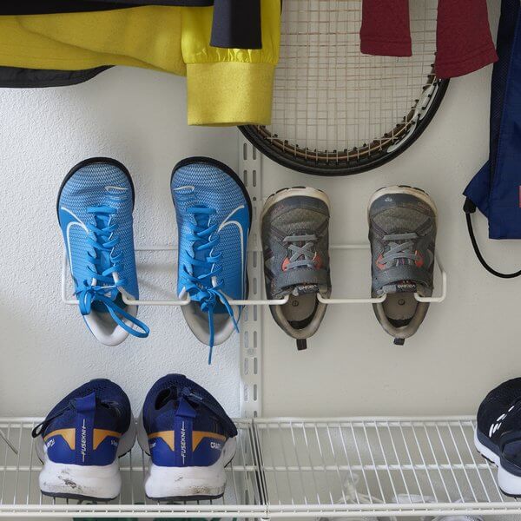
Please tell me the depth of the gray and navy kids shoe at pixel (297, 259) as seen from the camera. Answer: 1.38 m
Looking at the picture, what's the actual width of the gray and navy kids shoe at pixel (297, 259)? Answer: 0.08 m
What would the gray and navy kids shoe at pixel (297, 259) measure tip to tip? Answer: 0.19 m
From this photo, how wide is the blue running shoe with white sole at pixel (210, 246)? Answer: 0.08 m
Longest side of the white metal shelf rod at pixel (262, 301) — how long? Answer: 0.44 m
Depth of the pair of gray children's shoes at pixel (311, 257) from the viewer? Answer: 1.38 m
